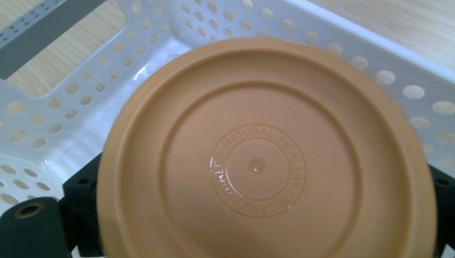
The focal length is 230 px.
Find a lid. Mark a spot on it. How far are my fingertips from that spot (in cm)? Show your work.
Where the fingertips would meet: pixel (245, 142), depth ~ 11.2 cm
Lid: pixel (272, 189), depth ~ 7.1 cm
Ahead = object depth - fingertip depth = 7.1 - 11.2 = -4.1 cm
Right of the fingertips ~ 0.5 cm
Down from the fingertips ~ 1.2 cm
Distance = sqrt(ahead**2 + right**2 + down**2) = sqrt((-4.1)**2 + 0.5**2 + 1.2**2) = 4.3 cm
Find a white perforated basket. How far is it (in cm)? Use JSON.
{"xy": [56, 125], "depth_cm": 16.1}
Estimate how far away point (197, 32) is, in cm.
19.0
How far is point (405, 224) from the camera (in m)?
0.062
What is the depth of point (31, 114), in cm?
14.4
